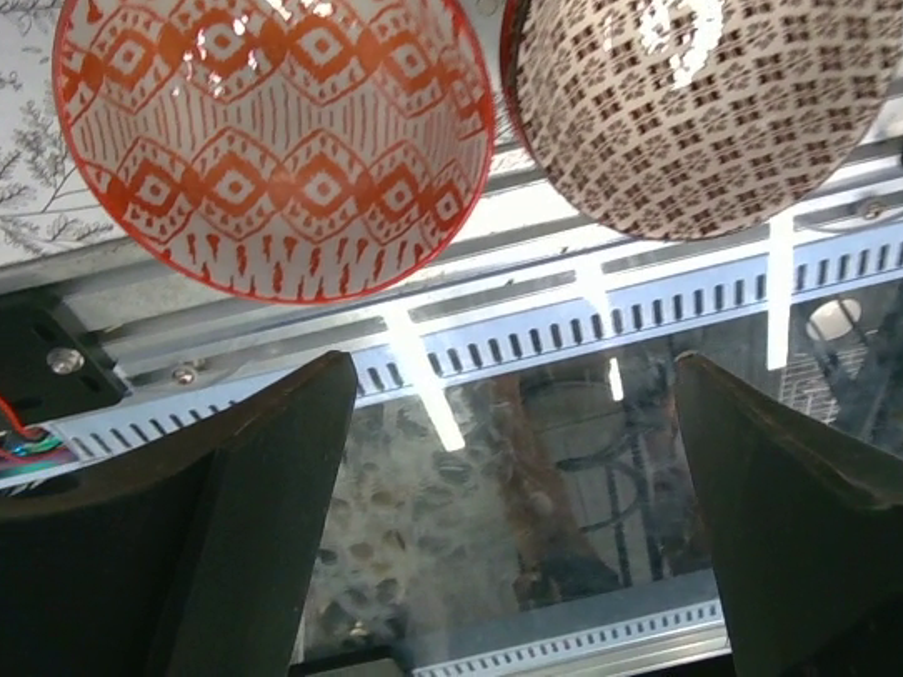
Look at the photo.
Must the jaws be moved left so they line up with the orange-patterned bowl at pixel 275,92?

yes

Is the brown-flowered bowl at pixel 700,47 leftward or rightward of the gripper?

right

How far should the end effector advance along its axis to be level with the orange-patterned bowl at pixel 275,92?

11.3 centimeters

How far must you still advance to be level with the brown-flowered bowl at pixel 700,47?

8.9 centimeters

